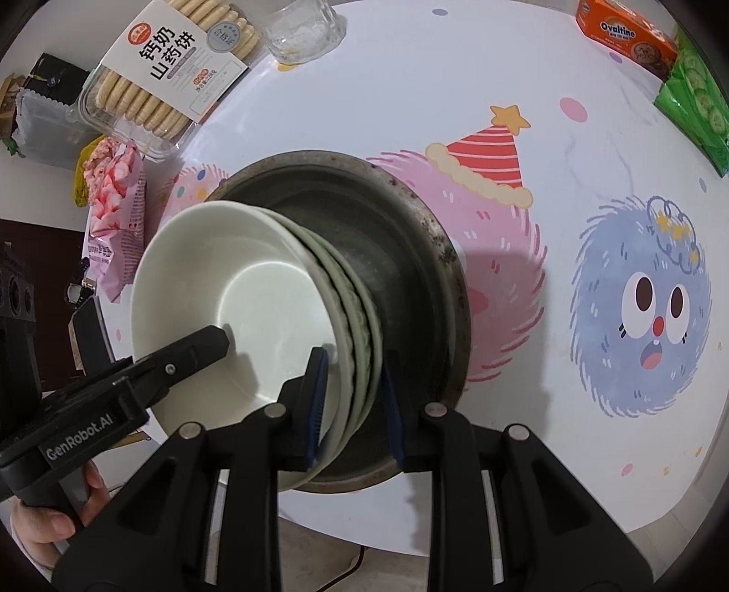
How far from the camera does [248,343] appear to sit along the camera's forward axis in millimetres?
138

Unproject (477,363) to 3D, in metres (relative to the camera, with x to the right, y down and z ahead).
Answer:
(0.074, 0.046, 0.151)

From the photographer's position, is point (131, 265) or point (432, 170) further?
point (131, 265)

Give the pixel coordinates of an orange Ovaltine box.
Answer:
[624,36]

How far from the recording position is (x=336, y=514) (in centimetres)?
17.4

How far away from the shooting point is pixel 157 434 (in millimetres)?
248

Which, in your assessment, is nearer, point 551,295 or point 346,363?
point 346,363

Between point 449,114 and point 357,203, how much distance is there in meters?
0.106

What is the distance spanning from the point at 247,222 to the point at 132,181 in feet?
0.685

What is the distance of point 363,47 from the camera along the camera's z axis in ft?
0.600

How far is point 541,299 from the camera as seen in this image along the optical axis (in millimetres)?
140

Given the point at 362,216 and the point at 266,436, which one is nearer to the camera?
the point at 266,436

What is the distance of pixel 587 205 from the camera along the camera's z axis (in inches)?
5.09

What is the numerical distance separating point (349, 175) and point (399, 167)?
64 mm

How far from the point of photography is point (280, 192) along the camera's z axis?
0.147m

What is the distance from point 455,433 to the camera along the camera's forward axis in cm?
6.4

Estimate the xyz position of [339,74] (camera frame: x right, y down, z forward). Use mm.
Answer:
(-12, -180, 189)

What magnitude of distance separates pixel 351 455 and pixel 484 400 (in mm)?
86
